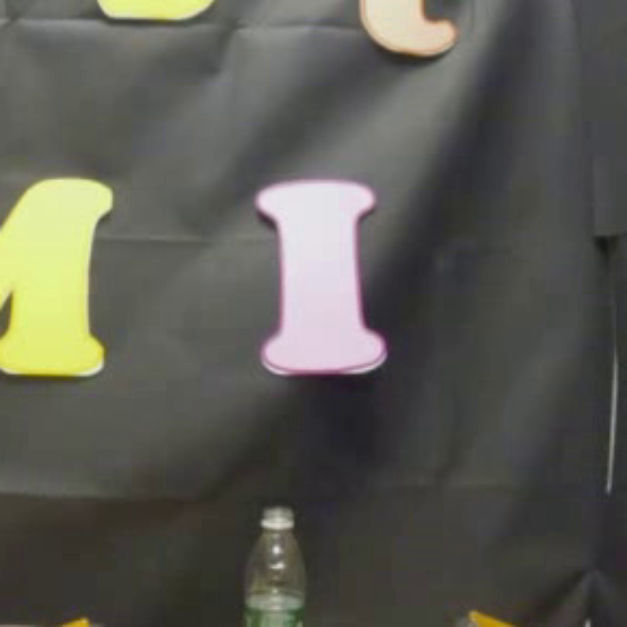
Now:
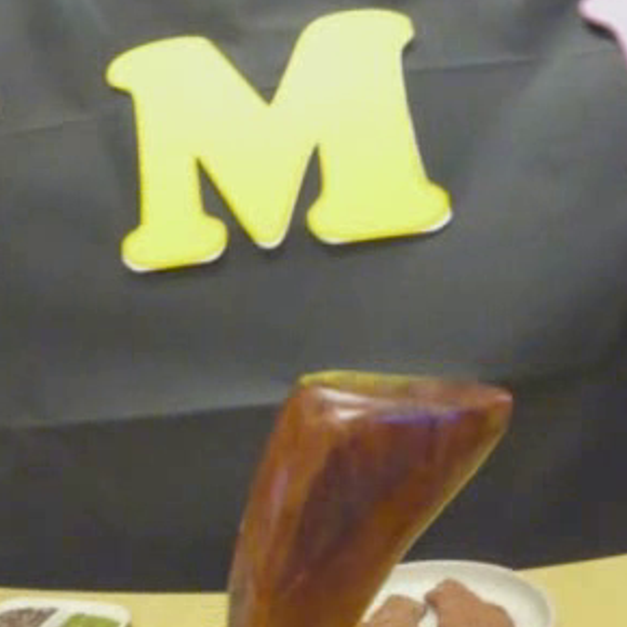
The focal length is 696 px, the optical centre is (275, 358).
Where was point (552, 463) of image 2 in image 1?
[164, 571]
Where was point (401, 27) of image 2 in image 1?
[103, 199]
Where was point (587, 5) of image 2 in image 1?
[263, 197]
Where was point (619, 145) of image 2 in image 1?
[254, 325]
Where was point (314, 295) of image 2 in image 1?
out of view
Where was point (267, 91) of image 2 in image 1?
out of view
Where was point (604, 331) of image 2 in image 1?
[210, 469]
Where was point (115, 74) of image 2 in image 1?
out of view
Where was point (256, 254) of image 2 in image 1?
out of view
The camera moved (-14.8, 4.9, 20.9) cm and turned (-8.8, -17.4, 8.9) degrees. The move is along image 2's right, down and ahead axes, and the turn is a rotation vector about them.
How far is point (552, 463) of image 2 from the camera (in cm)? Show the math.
Same point in image 1: (164, 571)
Lens distortion: too large to triangulate
Estimated depth ≈ 71.7 cm
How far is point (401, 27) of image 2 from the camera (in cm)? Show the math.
Same point in image 1: (103, 199)
Lens distortion: too large to triangulate
Estimated depth ≈ 70.6 cm
